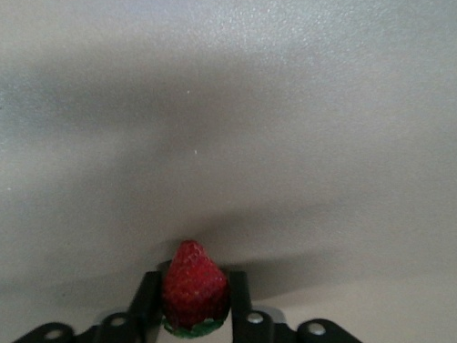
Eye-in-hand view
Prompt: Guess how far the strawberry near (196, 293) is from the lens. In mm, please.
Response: 135

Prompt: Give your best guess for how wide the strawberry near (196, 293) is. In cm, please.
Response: 2.7

